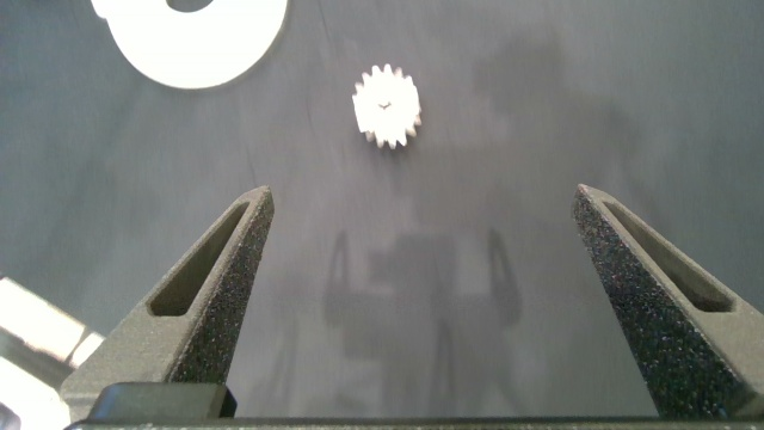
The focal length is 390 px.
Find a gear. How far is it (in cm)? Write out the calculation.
Pixel: (386, 97)
Opposite edges: (380, 69), (395, 148)
Span in pixels = √((395 − 380)² + (148 − 69)²) = 80 px
Physical span ≈ 5.5 cm
Depth = focal length × physical span / span in pixels = 390 × 5.5 / 80 = 26.8 cm
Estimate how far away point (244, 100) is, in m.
0.281
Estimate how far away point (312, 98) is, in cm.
27.5
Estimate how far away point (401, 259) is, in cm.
26.5
